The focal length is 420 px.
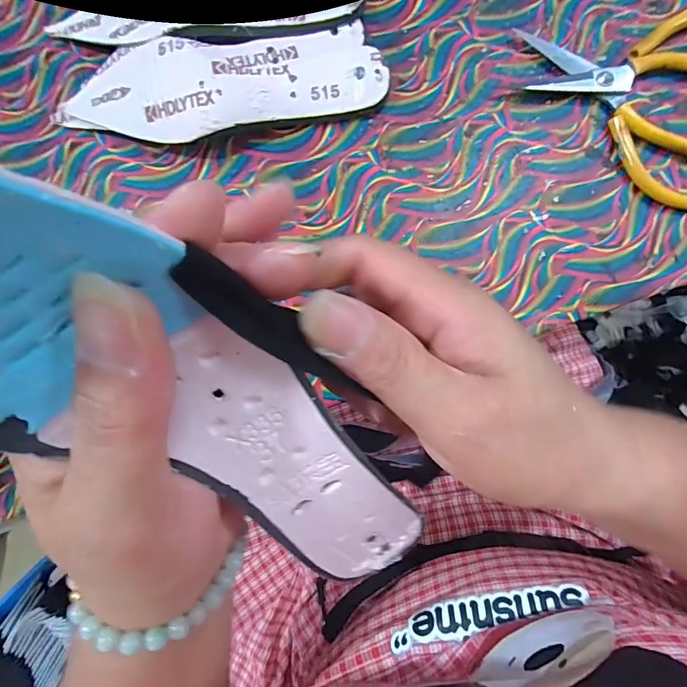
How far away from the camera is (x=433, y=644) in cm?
23.1

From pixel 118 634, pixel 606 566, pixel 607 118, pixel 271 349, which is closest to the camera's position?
pixel 271 349

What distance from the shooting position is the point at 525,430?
5.08 inches

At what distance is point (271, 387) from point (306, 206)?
232mm

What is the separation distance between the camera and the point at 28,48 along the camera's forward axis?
1.144 feet

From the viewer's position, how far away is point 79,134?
13.31 inches

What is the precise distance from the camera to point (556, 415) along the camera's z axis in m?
0.135

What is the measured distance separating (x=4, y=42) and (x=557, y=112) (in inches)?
17.76

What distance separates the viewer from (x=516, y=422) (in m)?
0.128

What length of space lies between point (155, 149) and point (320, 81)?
13.9cm

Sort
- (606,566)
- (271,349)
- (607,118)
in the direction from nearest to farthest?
(271,349)
(606,566)
(607,118)

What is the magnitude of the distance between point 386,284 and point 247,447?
0.069m

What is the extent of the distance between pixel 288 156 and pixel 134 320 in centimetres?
27.9

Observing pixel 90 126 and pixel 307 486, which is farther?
pixel 90 126

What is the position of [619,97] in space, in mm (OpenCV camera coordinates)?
(206, -184, 316)

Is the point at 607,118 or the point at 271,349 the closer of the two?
the point at 271,349

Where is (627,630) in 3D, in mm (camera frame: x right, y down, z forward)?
(113, 114, 168)

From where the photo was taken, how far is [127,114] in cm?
31.9

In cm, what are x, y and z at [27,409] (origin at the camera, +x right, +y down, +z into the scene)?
(-7.7, 1.6, 10.4)

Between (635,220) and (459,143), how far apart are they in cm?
14.2

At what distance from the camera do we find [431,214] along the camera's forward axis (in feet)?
1.053

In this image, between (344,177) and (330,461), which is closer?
(330,461)

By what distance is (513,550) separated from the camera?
0.284 meters
